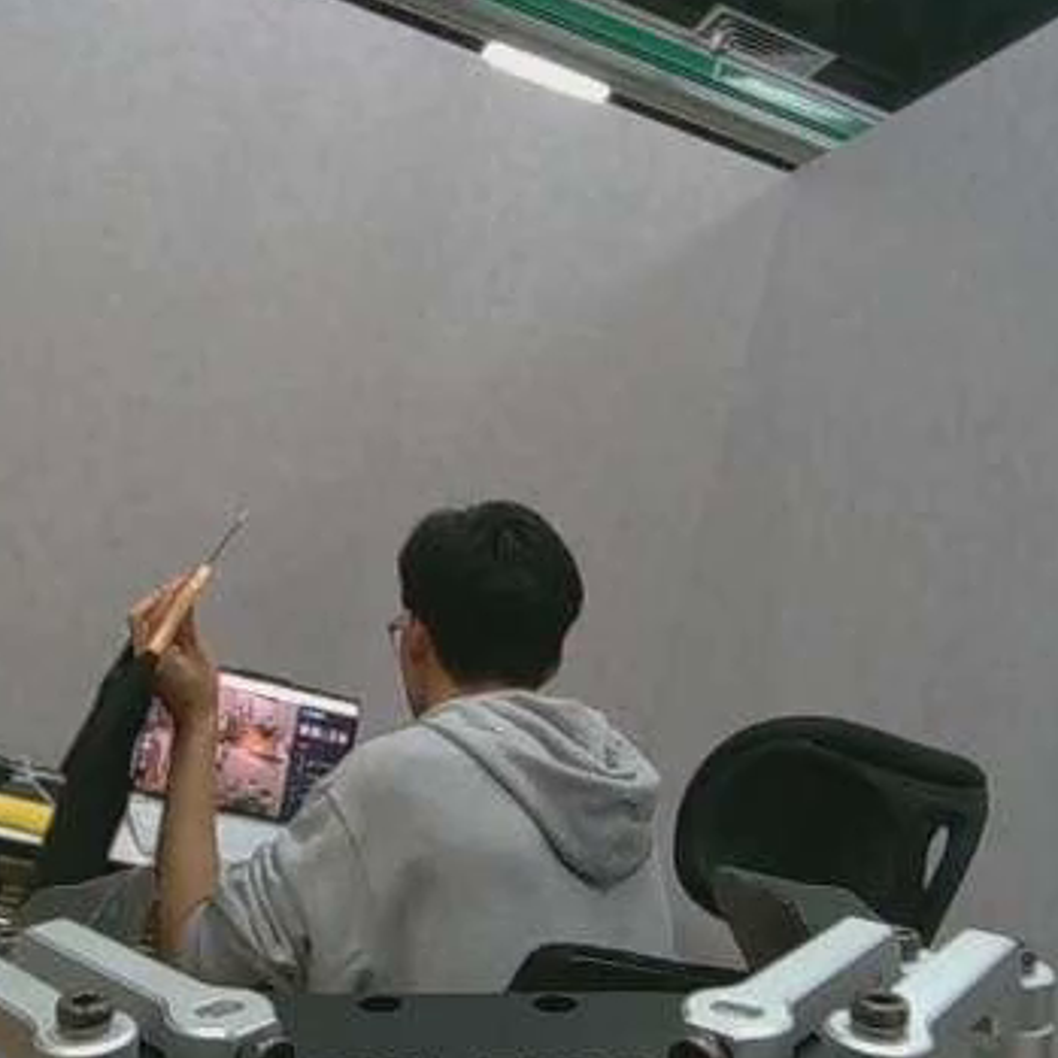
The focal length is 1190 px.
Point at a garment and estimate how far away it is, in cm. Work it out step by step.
Position in the image: (477, 835)
Edge pixels: (235, 865), (651, 826)
Apparent size = sqrt((651 - 235)^2 + (865 - 826)^2) = 418 px
Physical size: about 39.0 cm
Depth = focal length * physical size / apparent size = 1190 * 39.0 / 418 = 111.0 cm
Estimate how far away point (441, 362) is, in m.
2.149
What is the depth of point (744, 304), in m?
2.271
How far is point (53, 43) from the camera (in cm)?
198.0
